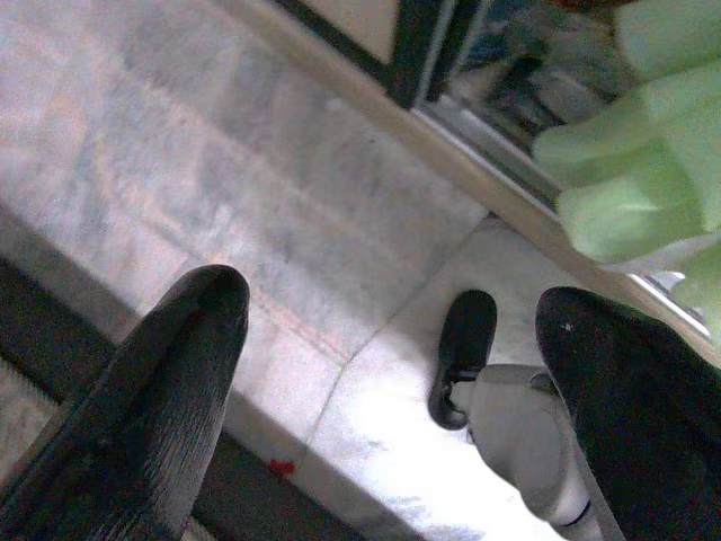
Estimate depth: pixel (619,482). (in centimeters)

7 centimeters

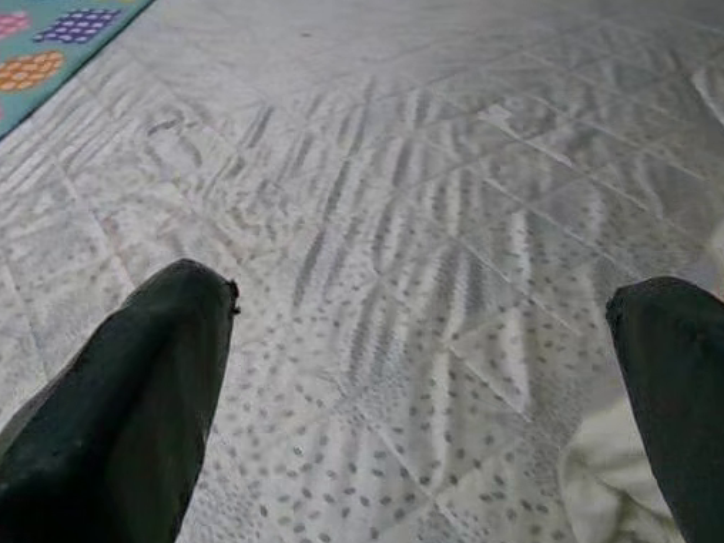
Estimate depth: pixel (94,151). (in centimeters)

74 centimeters

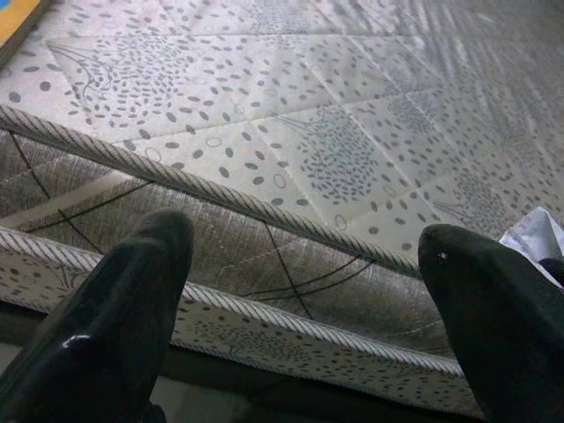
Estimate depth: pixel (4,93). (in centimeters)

19 centimeters

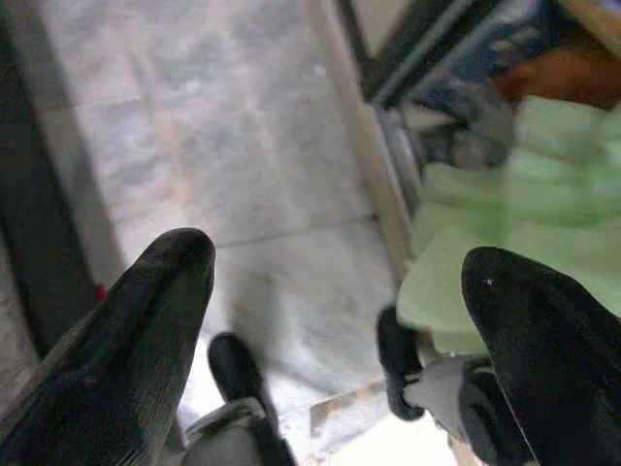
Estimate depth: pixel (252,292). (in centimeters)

65 centimeters

